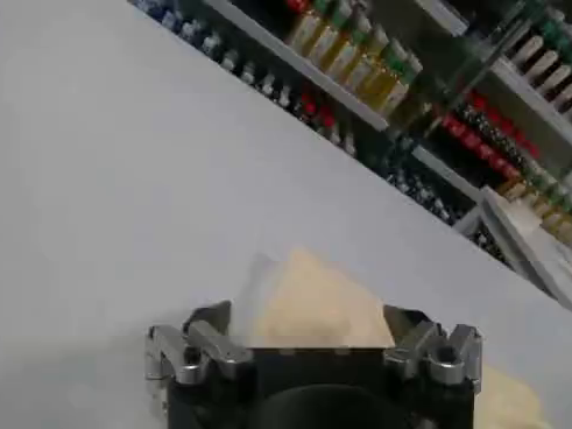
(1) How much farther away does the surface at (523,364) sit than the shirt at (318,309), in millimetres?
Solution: ~155 mm
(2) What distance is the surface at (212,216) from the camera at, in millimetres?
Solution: ~277 mm
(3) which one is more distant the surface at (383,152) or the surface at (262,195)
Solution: the surface at (383,152)
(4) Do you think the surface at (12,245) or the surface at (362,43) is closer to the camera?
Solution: the surface at (12,245)
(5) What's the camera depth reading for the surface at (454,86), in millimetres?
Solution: ~1151 mm
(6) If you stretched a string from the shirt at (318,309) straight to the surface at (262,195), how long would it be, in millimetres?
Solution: ~115 mm
